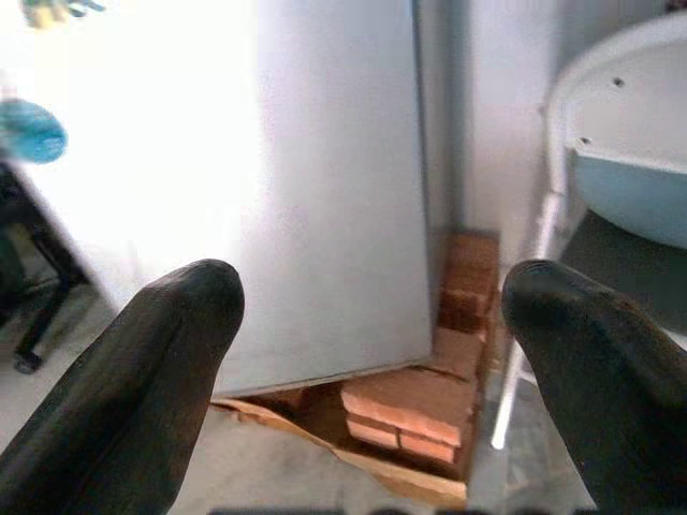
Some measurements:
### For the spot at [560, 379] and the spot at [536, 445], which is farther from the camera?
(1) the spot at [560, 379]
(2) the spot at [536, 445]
2

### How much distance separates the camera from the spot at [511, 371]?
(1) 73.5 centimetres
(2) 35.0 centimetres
1

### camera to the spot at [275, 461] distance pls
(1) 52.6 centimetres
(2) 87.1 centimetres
2

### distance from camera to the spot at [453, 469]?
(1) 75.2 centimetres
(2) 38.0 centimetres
1

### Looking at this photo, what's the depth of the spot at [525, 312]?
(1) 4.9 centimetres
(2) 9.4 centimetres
2

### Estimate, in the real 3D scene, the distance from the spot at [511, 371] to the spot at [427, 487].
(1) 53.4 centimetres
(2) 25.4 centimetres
2

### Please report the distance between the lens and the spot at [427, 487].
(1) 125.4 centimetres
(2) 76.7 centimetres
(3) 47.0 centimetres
2

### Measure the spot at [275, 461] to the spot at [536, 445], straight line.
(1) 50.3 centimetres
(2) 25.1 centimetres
1

